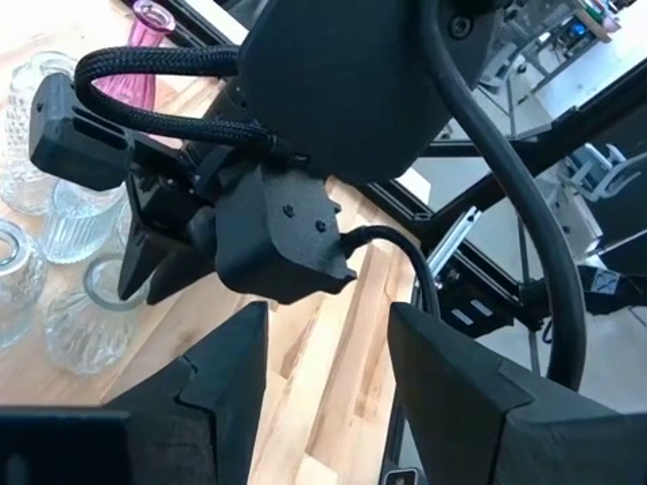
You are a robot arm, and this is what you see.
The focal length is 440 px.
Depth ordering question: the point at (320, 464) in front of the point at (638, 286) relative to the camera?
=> Yes
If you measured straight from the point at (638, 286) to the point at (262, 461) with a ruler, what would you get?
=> 24.4 inches
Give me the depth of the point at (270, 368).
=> 18.0 inches
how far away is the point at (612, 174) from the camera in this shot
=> 132.4 inches
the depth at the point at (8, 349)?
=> 11.3 inches
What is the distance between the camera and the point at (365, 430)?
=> 19.3 inches
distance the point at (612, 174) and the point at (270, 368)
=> 145.6 inches
